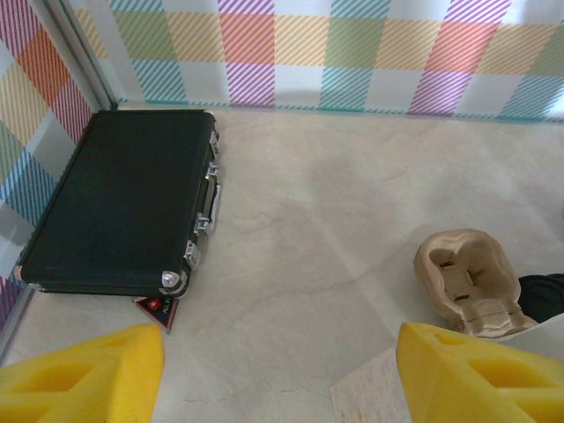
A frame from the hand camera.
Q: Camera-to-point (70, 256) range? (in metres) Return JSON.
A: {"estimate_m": 0.420}
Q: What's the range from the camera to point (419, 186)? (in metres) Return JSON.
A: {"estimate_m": 0.564}
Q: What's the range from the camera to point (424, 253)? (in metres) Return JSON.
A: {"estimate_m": 0.424}
